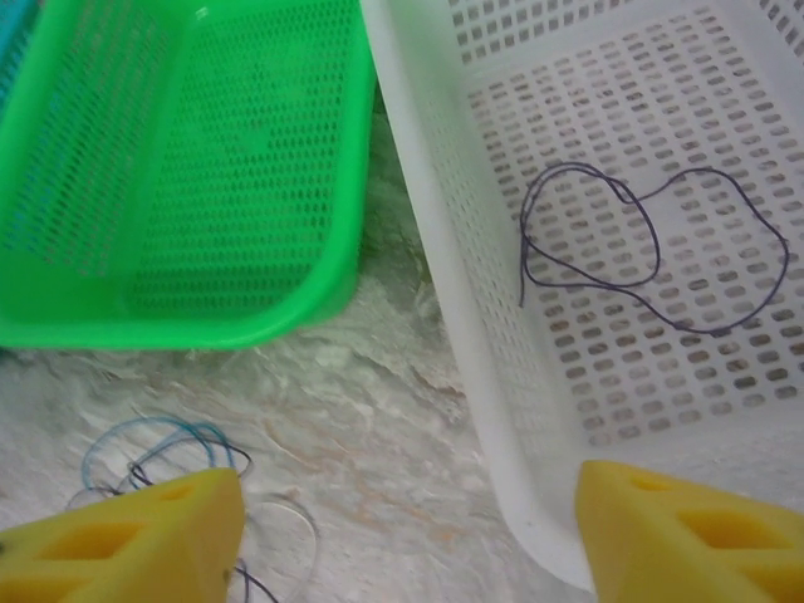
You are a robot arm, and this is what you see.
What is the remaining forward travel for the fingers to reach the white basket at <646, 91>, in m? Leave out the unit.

0.277

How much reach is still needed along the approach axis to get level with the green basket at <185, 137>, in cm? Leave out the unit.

36.4

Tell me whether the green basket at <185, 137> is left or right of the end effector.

left

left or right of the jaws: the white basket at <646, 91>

right

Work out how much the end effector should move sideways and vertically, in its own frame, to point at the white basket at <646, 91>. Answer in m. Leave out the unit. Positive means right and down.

[0.159, -0.061]

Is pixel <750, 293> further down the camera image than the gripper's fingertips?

no

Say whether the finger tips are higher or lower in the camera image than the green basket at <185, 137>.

lower

